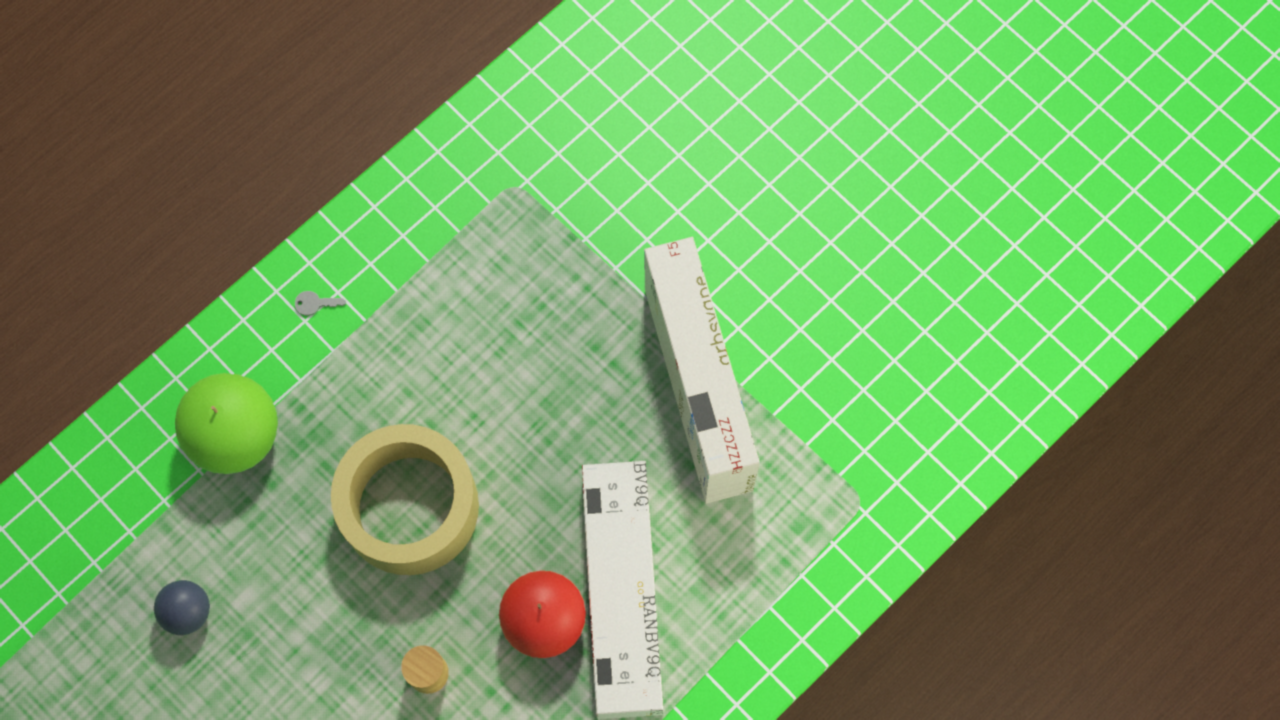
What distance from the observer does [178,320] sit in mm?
2162

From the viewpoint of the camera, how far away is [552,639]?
131.2cm

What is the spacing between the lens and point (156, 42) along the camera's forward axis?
7.435 feet

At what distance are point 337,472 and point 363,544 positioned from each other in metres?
0.057

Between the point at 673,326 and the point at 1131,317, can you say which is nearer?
the point at 673,326

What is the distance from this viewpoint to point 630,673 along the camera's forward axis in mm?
1318

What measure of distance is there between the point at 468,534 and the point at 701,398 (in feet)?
0.669

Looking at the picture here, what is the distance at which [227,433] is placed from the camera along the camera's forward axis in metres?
1.340

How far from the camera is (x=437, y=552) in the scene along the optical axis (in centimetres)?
133.1

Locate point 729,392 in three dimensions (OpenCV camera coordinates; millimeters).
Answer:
(64, 23, 1320)

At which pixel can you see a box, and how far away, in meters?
(621, 590), 1.335 meters

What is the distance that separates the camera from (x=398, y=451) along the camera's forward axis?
1.379 metres

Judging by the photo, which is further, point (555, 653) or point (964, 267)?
point (964, 267)

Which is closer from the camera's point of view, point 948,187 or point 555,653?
point 555,653

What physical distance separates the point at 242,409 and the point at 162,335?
0.856 m

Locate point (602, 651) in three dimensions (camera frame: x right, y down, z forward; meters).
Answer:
(-0.027, 0.207, 1.322)

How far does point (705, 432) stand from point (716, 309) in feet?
0.503

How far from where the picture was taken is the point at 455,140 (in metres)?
1.478
